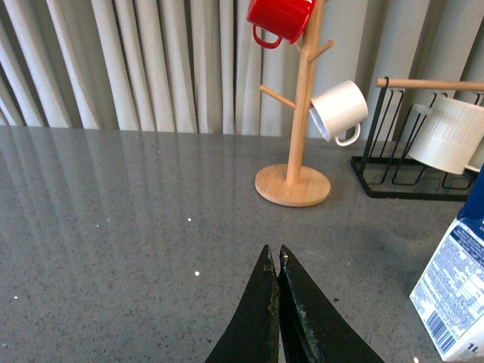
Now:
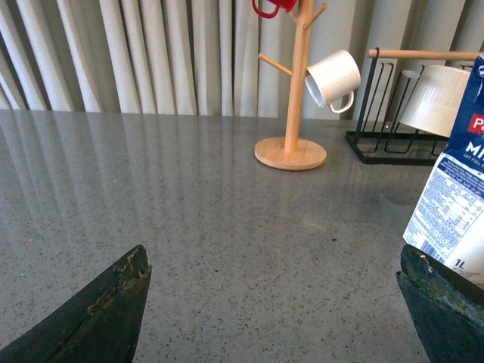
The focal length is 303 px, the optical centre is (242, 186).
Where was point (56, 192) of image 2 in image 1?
[47, 234]
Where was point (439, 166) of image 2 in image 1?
[451, 234]
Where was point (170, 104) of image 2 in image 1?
[170, 122]
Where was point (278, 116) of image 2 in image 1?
[281, 135]
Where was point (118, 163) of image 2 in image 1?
[113, 196]
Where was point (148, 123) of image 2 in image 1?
[147, 143]
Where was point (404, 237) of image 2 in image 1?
[411, 297]
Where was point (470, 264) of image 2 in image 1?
[483, 350]
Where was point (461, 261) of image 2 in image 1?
[474, 346]
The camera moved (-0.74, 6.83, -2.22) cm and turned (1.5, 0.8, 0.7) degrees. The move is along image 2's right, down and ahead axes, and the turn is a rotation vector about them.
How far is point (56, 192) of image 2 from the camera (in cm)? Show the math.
Same point in image 1: (47, 234)
Lens distortion: small
Without the rotation = (47, 234) rotated by (-1.5, -0.8, -0.7) degrees = (41, 245)
Parallax in y = 245 - 192 = 53 px
Pixels from centre = 245 - 186 = 59 px
Depth = (focal length * move down - pixels from centre * move ahead) / parallax = (303 * 6.83 - 59 * (-2.22)) / 53 = (2069.49 - (-130.98)) / 53 = 2200.47 / 53 = 41.5 cm
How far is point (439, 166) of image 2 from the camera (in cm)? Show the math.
Same point in image 1: (451, 234)
Lens distortion: small
Without the rotation = (451, 234) rotated by (-1.5, -0.8, -0.7) degrees = (446, 239)
Parallax in y = 239 - 166 = 73 px
Pixels from centre = 239 - 186 = 53 px
Depth = (focal length * move down - pixels from centre * move ahead) / parallax = (303 * 6.83 - 53 * (-2.22)) / 73 = (2069.49 - (-117.66)) / 73 = 2187.15 / 73 = 30.0 cm
